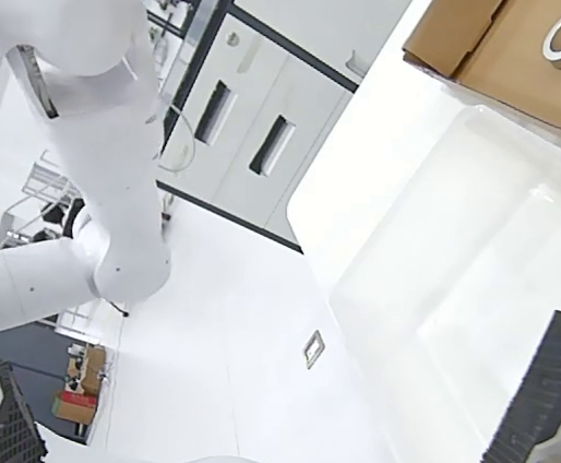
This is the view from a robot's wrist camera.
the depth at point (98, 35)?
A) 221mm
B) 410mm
B) 410mm
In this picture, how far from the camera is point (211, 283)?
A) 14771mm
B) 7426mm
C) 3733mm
C) 3733mm
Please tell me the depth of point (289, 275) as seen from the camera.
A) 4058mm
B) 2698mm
B) 2698mm
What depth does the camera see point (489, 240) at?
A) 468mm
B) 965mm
A) 468mm
